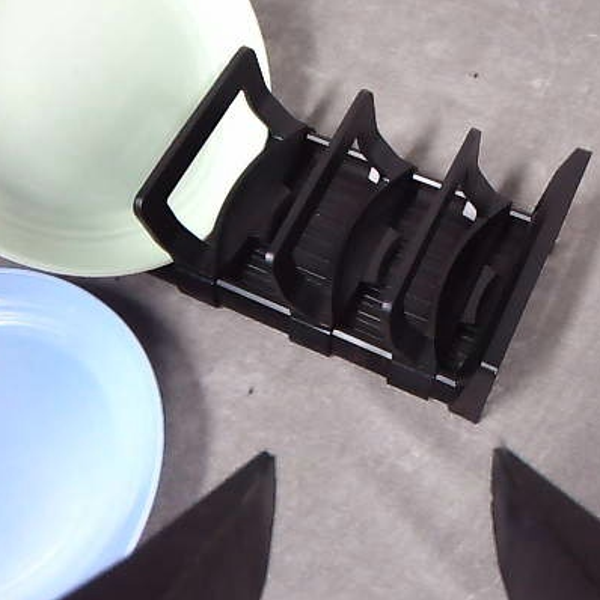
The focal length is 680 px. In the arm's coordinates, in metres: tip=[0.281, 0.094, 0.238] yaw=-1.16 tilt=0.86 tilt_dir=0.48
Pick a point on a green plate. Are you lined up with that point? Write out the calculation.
Green plate: pixel (35, 86)
Where the gripper would land if lowered straight down: (414, 593)
Offset right in the image ≈ -0.176 m
Offset up in the image ≈ 0.216 m
Image right, in the arm's axes = (cos(yaw), sin(yaw)) = (cos(-1.16), sin(-1.16)) = (0.399, -0.917)
Image up, in the arm's axes = (-sin(yaw), cos(yaw)) = (0.917, 0.399)
Move = offset right × image right + offset up × image up = -0.176 × (0.399, -0.917) + 0.216 × (0.917, 0.399) = (0.128, 0.248) m
New position = tip + move = (0.281, 0.094) + (0.128, 0.248) = (0.409, 0.342) m
Distance to move = √(0.128² + 0.248²) = 0.279 m
Lined up (within 0.02 m)? 0.279 ≥ 0.02, so no
